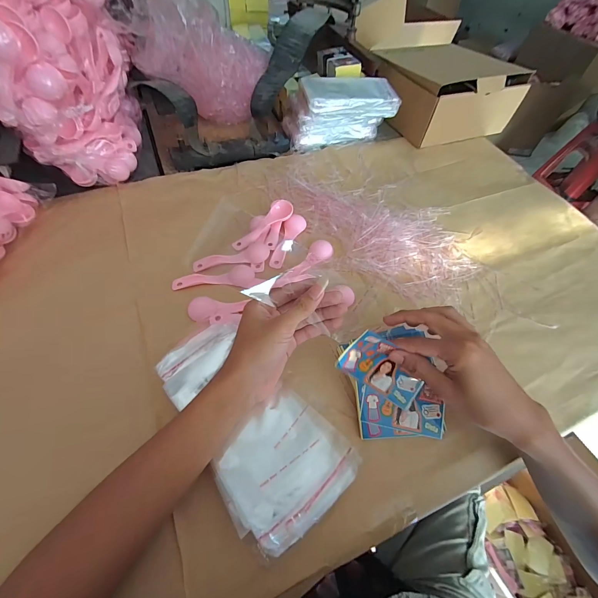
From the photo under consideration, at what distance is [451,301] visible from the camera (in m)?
0.41

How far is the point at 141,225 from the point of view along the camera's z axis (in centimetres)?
46.7

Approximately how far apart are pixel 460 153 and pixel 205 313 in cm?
64.4

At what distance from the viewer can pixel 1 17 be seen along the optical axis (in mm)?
327

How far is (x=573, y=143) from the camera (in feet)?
5.44

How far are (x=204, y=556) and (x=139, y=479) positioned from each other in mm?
99

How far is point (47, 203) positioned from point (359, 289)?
1.721ft

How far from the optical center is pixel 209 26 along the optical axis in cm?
46.8

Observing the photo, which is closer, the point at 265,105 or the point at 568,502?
the point at 568,502

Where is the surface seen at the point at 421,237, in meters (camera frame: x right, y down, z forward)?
(0.198, -0.100, 0.472)

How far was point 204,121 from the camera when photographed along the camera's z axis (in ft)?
2.11

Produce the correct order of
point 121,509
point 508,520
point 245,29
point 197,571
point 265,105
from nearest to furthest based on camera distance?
point 121,509
point 197,571
point 265,105
point 245,29
point 508,520

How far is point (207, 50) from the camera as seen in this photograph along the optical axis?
1.575ft

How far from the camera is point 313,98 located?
21.49 inches

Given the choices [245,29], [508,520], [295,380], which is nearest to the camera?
[295,380]

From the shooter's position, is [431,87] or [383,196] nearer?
[383,196]

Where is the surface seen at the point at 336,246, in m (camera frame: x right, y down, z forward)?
(0.057, -0.081, 0.450)

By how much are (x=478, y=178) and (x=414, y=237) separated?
0.26 meters

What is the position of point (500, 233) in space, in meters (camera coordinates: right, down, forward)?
(0.342, -0.111, 0.495)

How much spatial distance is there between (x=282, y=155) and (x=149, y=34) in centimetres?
30.3

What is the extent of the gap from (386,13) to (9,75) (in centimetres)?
98.1

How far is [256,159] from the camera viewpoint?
1.950ft

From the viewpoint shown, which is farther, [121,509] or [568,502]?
[568,502]
